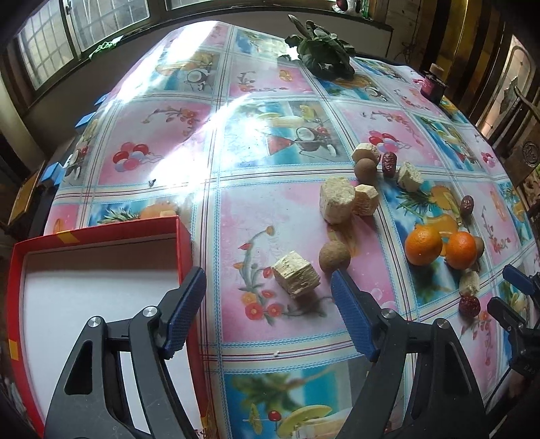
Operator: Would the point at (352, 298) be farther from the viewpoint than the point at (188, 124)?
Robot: no
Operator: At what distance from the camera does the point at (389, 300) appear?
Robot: around 129 mm
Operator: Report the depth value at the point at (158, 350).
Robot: around 56 mm
